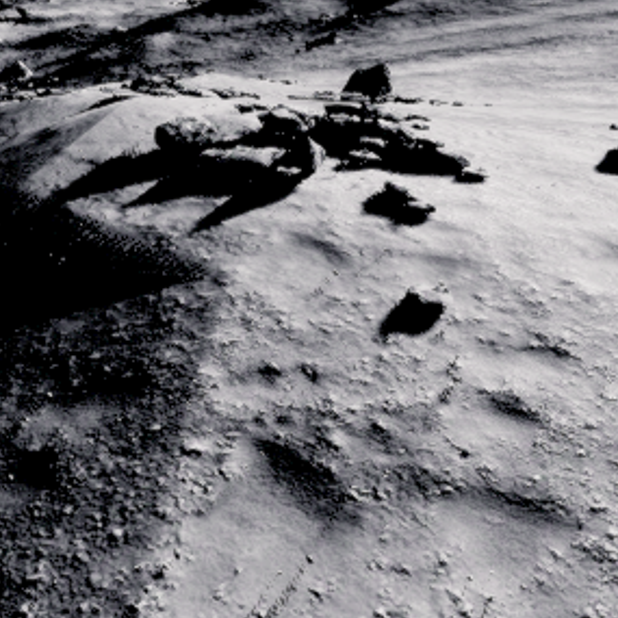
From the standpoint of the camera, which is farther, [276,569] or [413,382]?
[413,382]

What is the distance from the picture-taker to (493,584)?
486cm

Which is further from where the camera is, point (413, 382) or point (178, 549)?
point (413, 382)

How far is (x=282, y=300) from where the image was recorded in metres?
8.14

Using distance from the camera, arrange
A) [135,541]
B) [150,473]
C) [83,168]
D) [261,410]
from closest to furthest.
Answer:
[135,541]
[150,473]
[261,410]
[83,168]

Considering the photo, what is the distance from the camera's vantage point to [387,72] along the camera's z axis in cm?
3652

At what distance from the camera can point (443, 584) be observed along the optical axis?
16.1ft

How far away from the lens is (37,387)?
795 centimetres

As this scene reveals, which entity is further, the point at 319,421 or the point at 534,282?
the point at 534,282

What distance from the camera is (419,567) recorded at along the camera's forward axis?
5.05 m

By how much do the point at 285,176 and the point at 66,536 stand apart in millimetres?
7128

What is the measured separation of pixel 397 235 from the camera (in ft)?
31.5

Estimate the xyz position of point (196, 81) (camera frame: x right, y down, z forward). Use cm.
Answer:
(-719, -1547, 4792)

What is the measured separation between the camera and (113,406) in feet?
23.6

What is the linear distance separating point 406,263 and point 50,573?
197 inches

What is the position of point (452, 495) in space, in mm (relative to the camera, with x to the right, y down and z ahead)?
(1161, 1452, 5543)

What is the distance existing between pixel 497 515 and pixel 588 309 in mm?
3395

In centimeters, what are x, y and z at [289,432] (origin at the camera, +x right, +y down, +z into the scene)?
(-11, 103, 633)

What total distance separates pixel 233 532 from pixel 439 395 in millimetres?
2171

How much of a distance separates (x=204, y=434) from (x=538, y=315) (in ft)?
12.4

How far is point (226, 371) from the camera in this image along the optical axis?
7.11 meters

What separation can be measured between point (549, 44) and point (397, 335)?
73848 millimetres

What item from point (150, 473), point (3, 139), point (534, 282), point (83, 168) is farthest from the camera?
point (3, 139)
